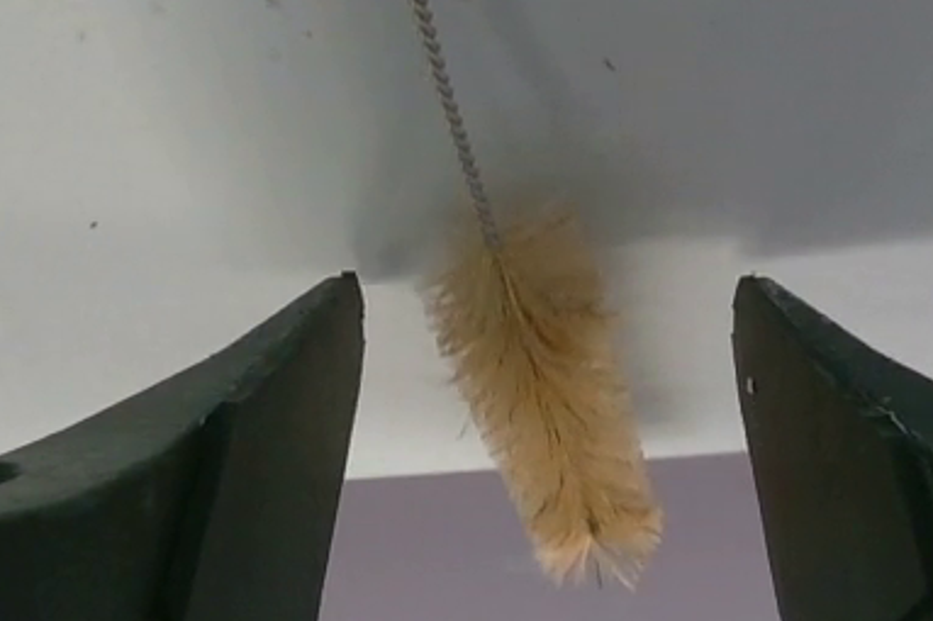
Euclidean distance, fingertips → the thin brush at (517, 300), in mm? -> The fingertips are 6 mm from the thin brush at (517, 300).
